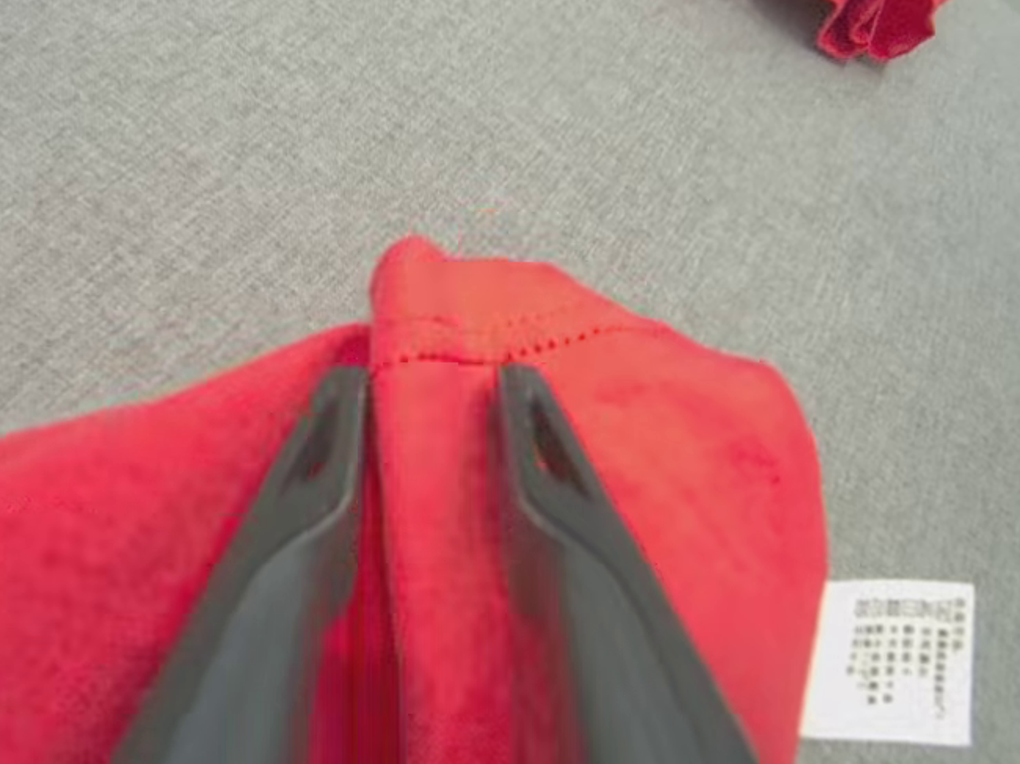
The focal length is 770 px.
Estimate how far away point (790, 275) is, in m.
0.210
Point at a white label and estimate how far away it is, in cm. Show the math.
Pixel: (892, 647)
Edges: (885, 740), (894, 581)
Span in pixels = √((894 − 885)² + (740 − 581)²) = 159 px
Actual span ≈ 2.5 cm
Depth = focal length × actual span / span in pixels = 770 × 2.5 / 159 = 12.1 cm
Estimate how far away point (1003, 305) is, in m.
0.237
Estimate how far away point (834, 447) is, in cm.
18.7
